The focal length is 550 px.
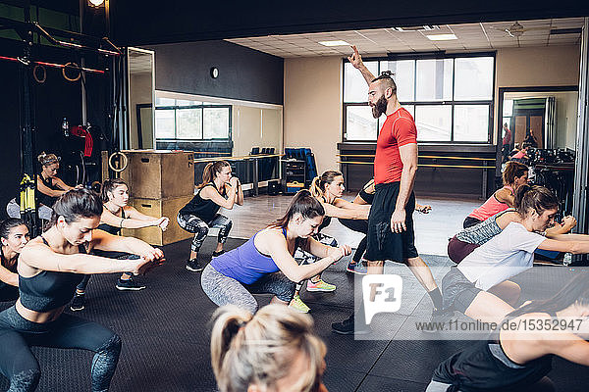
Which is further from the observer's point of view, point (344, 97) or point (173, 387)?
point (344, 97)

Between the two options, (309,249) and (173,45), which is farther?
(173,45)

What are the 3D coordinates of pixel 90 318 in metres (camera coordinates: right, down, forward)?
(-1.50, 0.90, 4.06)

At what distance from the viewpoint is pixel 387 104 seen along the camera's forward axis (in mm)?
3553

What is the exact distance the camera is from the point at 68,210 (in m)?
2.37

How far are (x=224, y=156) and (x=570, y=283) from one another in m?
9.60

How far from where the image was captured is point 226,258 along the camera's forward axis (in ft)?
10.4

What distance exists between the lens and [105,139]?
641cm

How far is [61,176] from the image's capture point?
21.5 feet

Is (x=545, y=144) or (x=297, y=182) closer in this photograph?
(x=297, y=182)

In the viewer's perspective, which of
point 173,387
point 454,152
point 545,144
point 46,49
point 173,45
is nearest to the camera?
point 173,387

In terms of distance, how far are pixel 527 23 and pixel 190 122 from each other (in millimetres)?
6059

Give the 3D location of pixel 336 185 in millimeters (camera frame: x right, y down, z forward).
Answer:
(365, -90, 4836)

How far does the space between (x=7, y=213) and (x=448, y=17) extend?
485cm

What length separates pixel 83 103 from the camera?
22.1 ft

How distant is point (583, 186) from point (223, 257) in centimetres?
384

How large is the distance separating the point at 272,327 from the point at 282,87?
12453 millimetres

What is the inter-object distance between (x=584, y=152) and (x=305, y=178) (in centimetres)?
774

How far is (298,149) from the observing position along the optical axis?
1259 centimetres

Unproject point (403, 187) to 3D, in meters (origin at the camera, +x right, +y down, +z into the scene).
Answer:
(0.68, -0.05, 3.45)

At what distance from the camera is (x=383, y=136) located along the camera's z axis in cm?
357

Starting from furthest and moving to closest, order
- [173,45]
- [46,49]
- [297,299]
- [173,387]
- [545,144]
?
[545,144] → [173,45] → [46,49] → [297,299] → [173,387]

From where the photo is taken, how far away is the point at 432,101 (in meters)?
12.2
